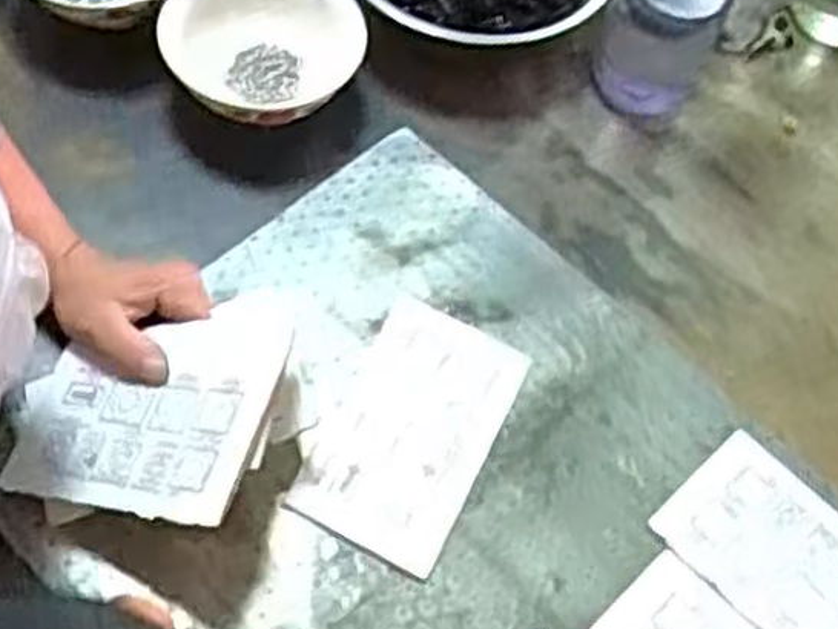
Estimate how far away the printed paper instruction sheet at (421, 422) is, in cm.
72.1
